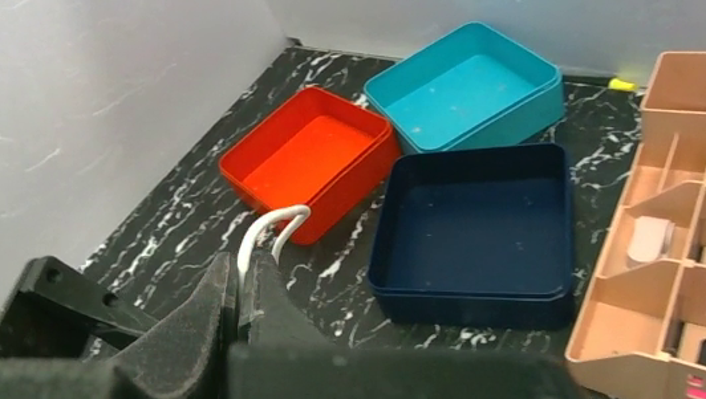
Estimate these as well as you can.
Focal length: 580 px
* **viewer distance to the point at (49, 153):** 79.0 centimetres
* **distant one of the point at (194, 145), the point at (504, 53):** The point at (194, 145)
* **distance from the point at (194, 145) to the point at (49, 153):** 23.6 centimetres
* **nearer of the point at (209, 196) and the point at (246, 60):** The point at (209, 196)
